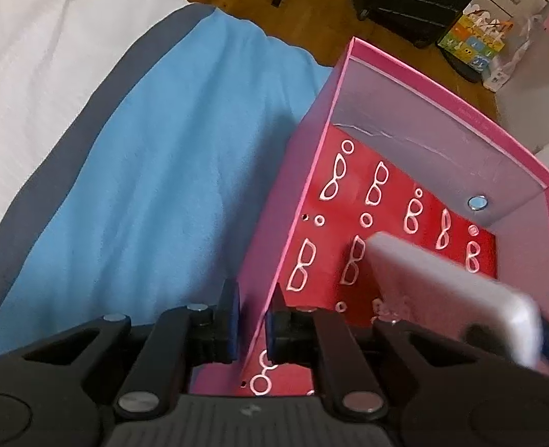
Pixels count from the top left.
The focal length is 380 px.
What's the distance from my viewpoint to the open pink cardboard box at pixel (x=422, y=101)? Roughly is fine.
Answer: The open pink cardboard box at pixel (x=422, y=101) appears at a camera distance of 9 inches.
What's the distance from my viewpoint to pixel (x=31, y=157)? Roughly is fine.
Answer: Pixel (x=31, y=157) appears at a camera distance of 9 inches.
What's the distance from my viewpoint to pixel (x=354, y=140)? Roughly is fine.
Answer: Pixel (x=354, y=140) appears at a camera distance of 11 inches.
